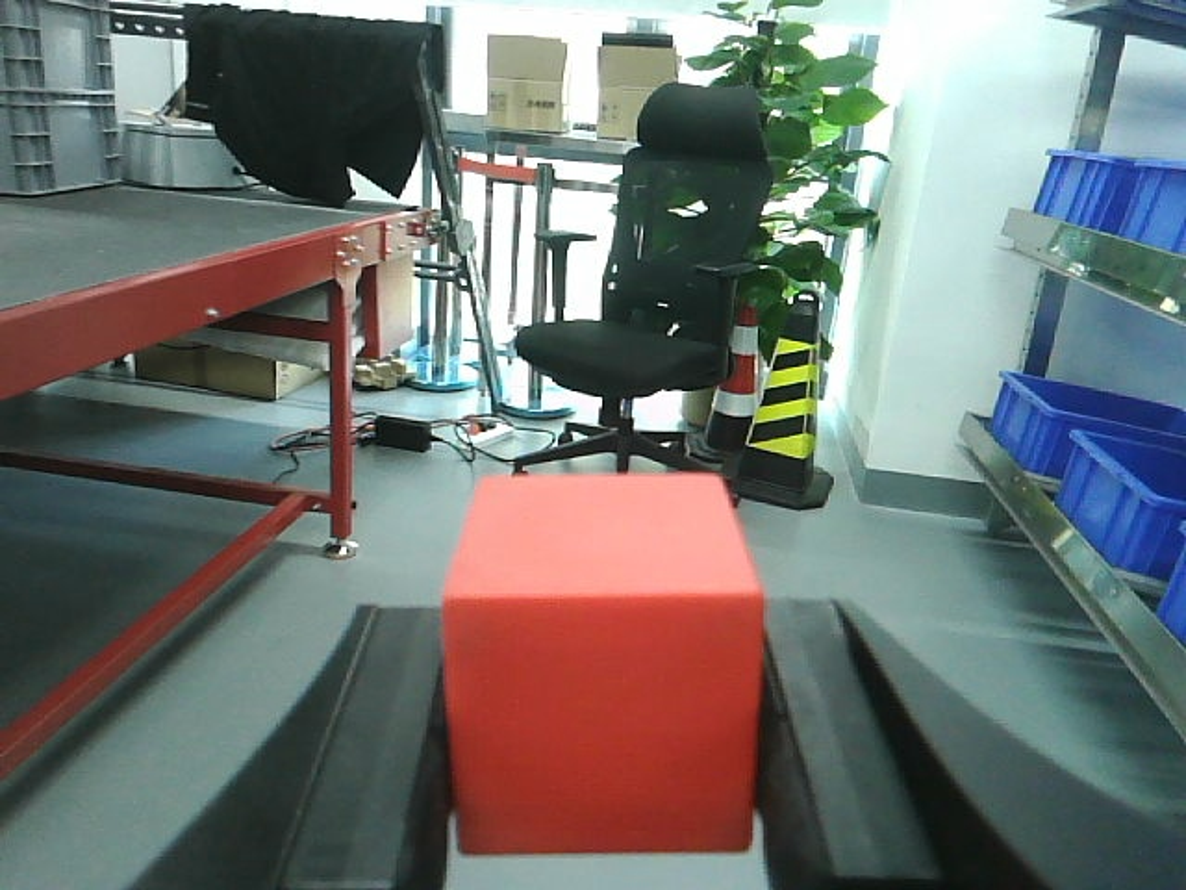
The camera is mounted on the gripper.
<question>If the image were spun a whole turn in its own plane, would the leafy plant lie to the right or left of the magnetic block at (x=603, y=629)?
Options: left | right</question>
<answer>right</answer>
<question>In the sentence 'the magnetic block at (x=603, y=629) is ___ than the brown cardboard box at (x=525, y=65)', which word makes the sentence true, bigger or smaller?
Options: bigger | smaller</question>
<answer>smaller</answer>
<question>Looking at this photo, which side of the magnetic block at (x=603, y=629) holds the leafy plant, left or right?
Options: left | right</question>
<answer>right</answer>
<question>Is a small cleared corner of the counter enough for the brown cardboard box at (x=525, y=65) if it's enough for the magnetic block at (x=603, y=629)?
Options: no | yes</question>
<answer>no</answer>
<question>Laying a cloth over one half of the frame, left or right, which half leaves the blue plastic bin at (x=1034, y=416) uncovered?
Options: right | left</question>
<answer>left</answer>
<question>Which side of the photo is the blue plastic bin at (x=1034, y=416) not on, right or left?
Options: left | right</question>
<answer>left</answer>
